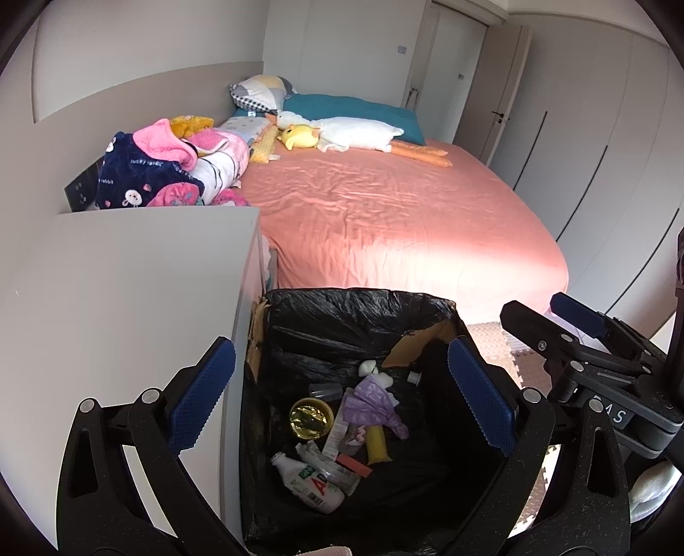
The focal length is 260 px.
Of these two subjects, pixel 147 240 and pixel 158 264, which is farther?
pixel 147 240

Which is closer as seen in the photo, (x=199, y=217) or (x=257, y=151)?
(x=199, y=217)

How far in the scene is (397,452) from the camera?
0.394 metres

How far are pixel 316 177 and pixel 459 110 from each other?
378.0cm

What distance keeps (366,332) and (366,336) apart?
1.5 cm

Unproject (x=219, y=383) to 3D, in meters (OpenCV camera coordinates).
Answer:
(-0.048, 0.043, 0.088)

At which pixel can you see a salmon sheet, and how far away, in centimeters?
(393, 214), 96.7 centimeters

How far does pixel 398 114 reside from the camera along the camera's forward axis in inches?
63.89

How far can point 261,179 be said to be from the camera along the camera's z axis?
3.225 feet

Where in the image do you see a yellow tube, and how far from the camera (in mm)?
(377, 445), 397 mm

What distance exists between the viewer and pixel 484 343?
1.131 metres

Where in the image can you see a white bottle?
[310, 480]

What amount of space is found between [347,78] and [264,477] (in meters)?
3.027

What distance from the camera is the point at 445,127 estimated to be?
11.835 feet

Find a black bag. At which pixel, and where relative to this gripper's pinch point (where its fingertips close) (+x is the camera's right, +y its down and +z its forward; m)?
[355, 312], offset (0.018, 0.028, 0.283)

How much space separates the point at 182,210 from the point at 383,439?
516 mm

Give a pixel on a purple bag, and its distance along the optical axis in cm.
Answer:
[372, 402], 44.2 cm

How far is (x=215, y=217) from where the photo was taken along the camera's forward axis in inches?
13.43

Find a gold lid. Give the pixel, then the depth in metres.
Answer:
(311, 416), 0.394 metres

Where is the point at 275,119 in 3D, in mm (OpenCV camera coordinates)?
(-422, -955, 1409)

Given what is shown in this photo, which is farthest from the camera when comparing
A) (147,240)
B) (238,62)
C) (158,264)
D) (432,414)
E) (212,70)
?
(238,62)

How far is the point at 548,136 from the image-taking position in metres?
1.538

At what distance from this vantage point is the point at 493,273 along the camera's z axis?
935 mm
